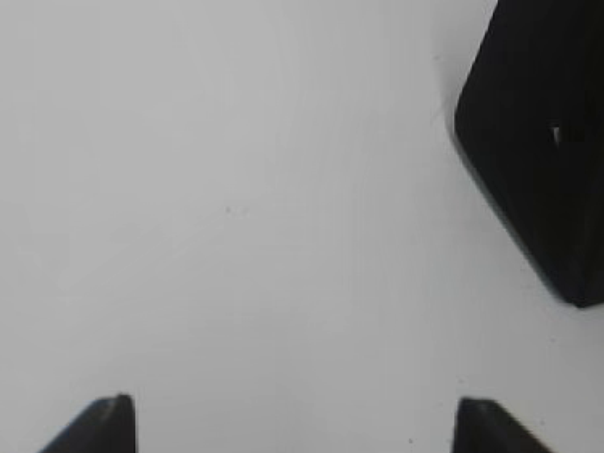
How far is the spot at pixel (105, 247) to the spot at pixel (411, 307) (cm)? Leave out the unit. 16.2
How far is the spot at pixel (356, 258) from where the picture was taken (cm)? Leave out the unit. 41.0
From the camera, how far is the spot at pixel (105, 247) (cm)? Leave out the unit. 41.4
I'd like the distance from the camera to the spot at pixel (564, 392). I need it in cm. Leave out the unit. 35.5
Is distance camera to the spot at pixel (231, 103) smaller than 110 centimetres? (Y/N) Y
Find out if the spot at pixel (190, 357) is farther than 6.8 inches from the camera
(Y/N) Y
